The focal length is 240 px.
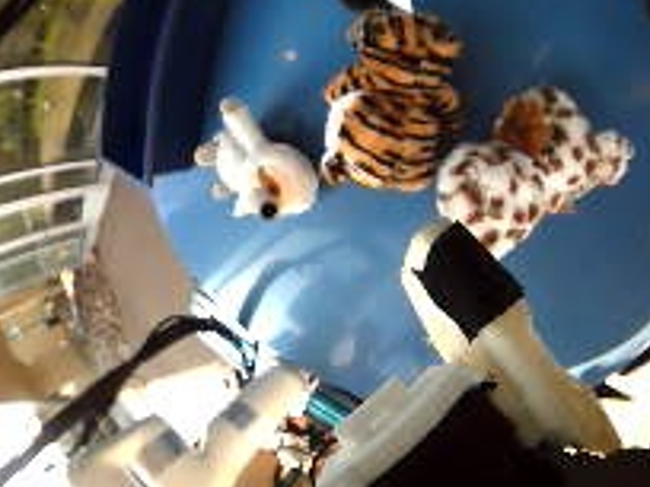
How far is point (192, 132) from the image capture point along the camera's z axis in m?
0.327

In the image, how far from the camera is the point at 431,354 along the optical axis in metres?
0.271

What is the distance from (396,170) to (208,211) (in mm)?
311

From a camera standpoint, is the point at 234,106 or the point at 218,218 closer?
the point at 234,106

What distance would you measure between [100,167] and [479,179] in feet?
9.867

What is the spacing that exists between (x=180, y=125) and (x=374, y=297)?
0.363 m

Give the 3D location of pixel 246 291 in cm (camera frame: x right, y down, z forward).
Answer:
(-12.8, 7.9, 38.4)

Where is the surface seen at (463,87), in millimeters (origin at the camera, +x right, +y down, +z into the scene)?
(130, -144, 186)

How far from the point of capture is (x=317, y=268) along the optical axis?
0.311m

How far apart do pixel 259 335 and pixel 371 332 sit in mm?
209

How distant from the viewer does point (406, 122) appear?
0.168 metres

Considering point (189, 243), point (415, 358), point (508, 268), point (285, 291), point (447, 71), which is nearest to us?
point (447, 71)

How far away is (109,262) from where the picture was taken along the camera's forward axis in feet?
8.903

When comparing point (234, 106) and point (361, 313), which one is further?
point (361, 313)

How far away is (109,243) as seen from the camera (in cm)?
255.7

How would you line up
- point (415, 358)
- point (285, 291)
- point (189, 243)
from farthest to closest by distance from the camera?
point (189, 243) → point (285, 291) → point (415, 358)

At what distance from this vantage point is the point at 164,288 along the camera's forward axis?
2.000m

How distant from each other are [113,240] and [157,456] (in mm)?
3379

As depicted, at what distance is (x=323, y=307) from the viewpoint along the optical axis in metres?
0.324

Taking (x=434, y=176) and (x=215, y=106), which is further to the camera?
(x=215, y=106)

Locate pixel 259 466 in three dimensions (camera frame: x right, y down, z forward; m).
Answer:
(-0.234, 0.877, 0.699)

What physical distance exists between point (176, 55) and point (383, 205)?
0.331 m

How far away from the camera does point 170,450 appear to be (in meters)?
0.241
